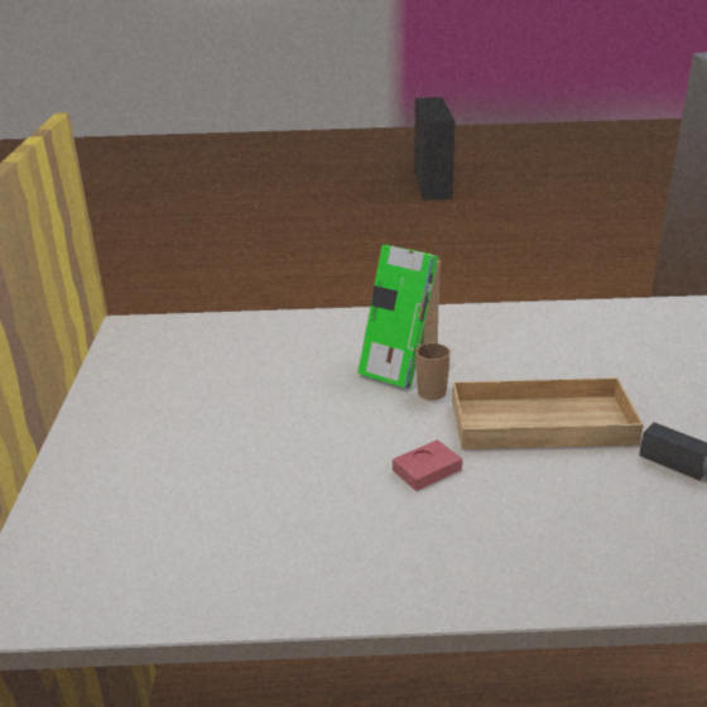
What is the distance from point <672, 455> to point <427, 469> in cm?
31
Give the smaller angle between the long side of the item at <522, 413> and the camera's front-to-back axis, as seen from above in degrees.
90
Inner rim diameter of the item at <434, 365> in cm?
5
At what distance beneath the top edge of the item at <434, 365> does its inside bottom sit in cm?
6
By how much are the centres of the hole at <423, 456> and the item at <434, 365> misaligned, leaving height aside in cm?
18
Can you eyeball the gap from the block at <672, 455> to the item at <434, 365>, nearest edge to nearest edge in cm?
28
